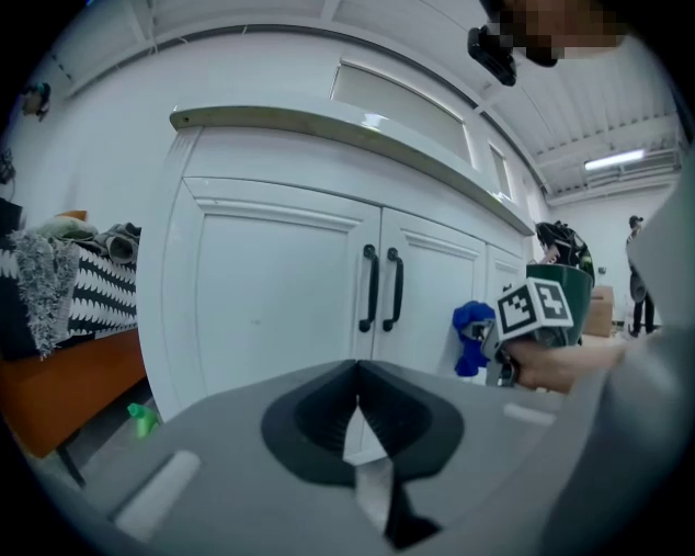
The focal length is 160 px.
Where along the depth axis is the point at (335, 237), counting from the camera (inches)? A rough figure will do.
9 in
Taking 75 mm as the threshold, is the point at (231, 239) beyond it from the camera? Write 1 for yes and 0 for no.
1
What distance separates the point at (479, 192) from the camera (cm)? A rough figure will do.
28 cm
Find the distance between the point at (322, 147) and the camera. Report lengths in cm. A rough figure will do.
21 cm
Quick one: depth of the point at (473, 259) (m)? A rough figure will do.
0.31 m
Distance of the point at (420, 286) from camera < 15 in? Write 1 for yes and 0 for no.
1
